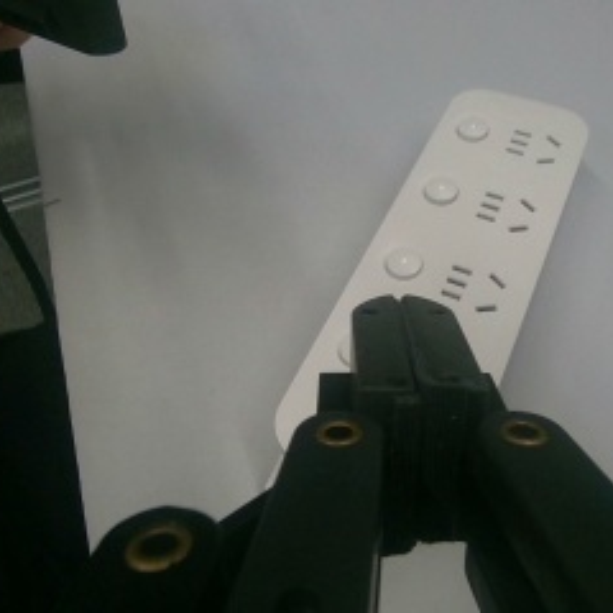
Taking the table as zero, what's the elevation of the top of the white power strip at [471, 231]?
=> Its top is 3.3 cm up.
